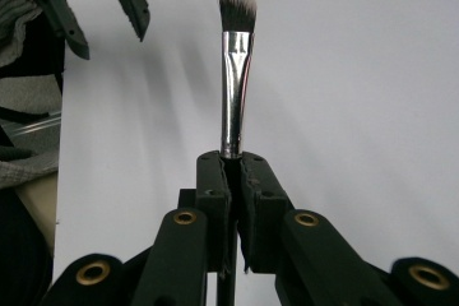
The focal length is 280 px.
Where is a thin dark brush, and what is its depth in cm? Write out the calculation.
Pixel: (236, 13)
Edge pixels: (221, 16), (255, 16)
Apparent size = 255 - 221 = 34 px
Physical size ≈ 1.1 cm
Depth = focal length · physical size / apparent size = 280 · 1.1 / 34 = 9.1 cm
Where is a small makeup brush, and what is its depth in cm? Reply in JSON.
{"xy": [233, 66], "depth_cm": 8.9}
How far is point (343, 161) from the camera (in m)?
0.211
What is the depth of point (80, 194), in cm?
23.3
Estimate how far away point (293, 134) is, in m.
0.232
